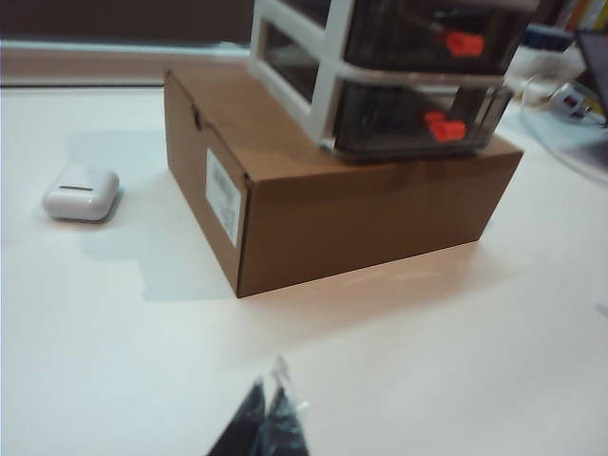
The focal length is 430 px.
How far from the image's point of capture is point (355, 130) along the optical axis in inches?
10.08

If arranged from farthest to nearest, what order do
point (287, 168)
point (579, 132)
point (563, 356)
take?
point (579, 132) > point (563, 356) > point (287, 168)

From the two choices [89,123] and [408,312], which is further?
[89,123]

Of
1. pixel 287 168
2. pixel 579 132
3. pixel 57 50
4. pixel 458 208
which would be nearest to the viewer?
pixel 287 168

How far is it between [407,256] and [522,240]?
0.434ft

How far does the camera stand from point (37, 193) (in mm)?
329

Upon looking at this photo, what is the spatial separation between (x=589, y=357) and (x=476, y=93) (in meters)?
0.198

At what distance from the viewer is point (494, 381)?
0.269m

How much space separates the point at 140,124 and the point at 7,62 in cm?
20.6

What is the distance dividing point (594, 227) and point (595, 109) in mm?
417

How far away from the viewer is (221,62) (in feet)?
2.108

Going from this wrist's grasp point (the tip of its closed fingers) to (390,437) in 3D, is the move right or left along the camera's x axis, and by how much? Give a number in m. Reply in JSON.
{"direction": "right", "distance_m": 0.051}

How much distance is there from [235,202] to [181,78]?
0.426 ft

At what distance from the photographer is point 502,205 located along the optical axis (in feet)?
1.497

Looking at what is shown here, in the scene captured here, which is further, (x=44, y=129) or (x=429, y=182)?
(x=44, y=129)

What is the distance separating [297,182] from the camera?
24.7 cm

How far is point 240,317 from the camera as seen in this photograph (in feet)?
0.892

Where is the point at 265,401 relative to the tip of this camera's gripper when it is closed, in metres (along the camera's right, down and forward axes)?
(-0.015, 0.053, 0.134)

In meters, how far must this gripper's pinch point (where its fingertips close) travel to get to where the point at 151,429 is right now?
0.144

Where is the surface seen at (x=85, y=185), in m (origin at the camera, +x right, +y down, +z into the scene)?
(-0.163, -0.031, 0.311)

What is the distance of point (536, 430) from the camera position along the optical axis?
246 millimetres

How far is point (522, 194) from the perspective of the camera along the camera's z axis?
0.487 m

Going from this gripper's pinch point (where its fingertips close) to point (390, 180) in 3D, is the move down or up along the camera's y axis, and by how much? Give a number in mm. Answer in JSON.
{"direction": "up", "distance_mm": 71}

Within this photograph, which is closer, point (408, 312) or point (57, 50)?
point (408, 312)

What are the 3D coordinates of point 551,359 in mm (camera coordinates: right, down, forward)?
(162, 88, 293)

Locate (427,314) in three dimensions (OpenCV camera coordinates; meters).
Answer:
(0.082, 0.061, 0.305)

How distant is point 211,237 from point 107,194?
8.2 centimetres
